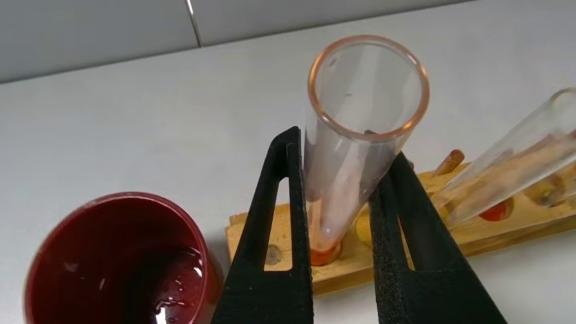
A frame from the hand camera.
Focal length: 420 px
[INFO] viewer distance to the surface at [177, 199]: 0.300 meters
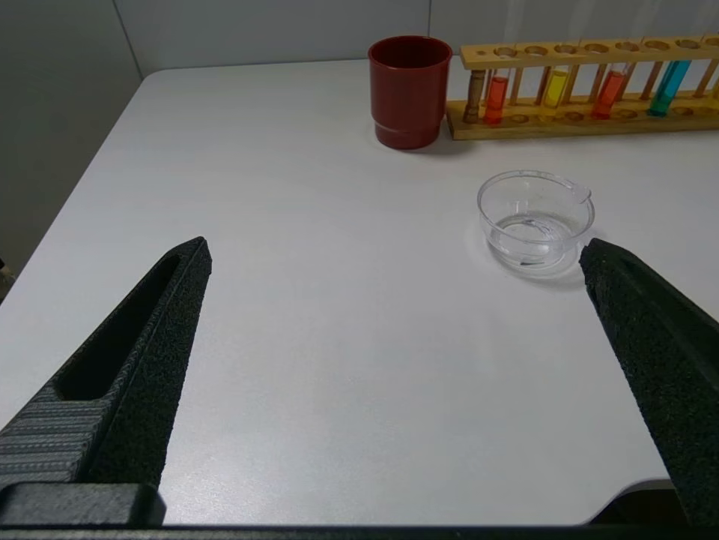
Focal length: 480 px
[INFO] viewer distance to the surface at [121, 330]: 0.089 meters
